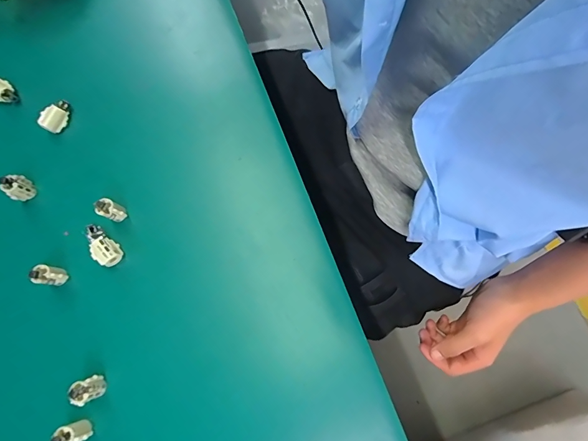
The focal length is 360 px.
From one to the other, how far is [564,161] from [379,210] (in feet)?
0.628

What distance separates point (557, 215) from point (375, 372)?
19.5 cm

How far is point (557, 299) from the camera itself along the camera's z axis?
358mm

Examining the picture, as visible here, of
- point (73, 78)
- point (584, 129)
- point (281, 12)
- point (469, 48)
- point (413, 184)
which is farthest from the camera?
point (281, 12)

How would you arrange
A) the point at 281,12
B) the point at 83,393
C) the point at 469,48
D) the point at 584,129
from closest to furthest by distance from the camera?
the point at 584,129 < the point at 469,48 < the point at 83,393 < the point at 281,12

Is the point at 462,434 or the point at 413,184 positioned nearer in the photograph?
the point at 413,184

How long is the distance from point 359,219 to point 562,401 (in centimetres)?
76.9

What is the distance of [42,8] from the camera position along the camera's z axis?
40.2cm

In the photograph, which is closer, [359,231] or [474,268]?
[474,268]

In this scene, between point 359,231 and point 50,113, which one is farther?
point 359,231

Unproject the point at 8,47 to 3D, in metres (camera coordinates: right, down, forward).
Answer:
(-0.283, -0.174, 0.389)

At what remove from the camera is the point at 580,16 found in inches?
5.68

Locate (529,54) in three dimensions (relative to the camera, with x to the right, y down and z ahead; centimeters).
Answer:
(11.5, -8.1, 16.6)

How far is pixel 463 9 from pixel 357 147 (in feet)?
0.654

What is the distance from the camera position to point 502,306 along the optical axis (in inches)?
14.77

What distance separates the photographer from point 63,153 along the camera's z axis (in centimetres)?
35.7

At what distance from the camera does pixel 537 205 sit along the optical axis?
11.09 inches

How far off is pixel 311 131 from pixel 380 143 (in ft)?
0.505

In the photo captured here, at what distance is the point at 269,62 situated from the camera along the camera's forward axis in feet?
1.843

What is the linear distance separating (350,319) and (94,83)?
34.3 cm

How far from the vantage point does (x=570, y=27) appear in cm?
14.8

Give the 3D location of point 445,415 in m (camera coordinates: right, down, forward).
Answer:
(0.391, 0.498, 0.891)

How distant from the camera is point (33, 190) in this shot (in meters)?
0.340
